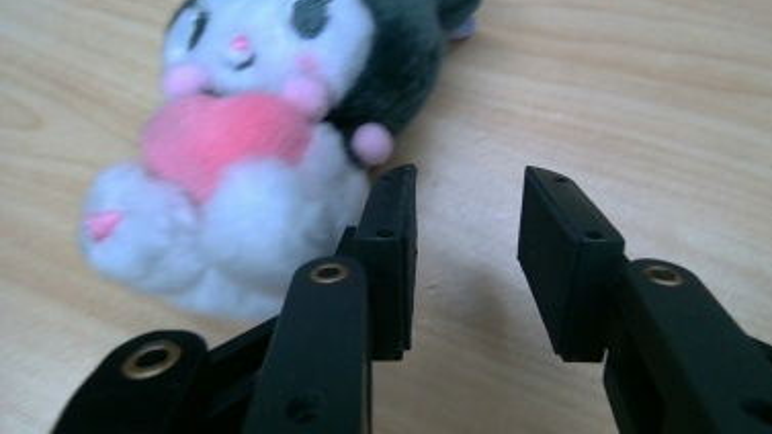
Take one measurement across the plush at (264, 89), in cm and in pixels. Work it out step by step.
Actual size ≈ 6.0 cm
Opposite edges: (166, 30), (383, 162)
Size in the image = √((383 − 166)² + (162 − 30)²) = 254 px
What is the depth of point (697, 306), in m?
0.061
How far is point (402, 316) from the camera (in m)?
0.075
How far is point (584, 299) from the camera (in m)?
0.073
